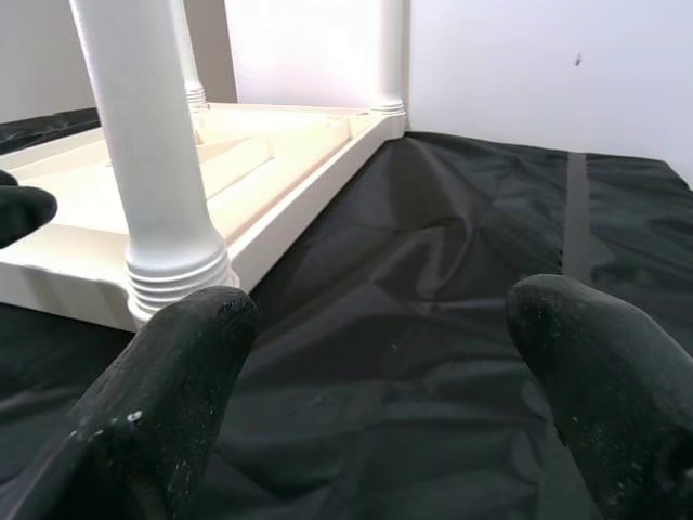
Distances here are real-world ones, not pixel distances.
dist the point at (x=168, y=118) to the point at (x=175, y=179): 0.024 m.
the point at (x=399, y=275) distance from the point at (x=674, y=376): 0.229 m.
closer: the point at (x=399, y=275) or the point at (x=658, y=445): The point at (x=658, y=445).
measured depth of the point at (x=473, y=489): 0.155 m.
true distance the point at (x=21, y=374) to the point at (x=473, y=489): 0.205 m.
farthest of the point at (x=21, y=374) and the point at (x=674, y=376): The point at (x=21, y=374).
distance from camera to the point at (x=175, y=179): 0.179 m.
